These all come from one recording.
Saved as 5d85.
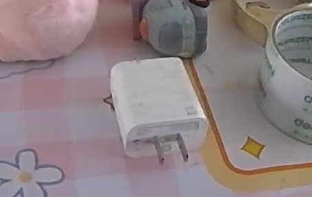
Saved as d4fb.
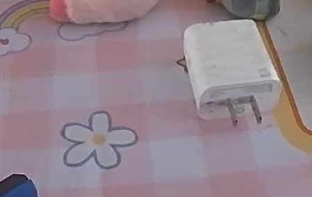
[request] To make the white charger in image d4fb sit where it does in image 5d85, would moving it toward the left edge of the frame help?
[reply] yes
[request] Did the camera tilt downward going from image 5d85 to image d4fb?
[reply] yes
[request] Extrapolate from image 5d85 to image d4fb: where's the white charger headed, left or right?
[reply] right
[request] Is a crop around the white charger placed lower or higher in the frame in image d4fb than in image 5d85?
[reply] higher
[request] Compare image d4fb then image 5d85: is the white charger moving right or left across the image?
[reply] left
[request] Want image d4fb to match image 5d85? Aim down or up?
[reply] up
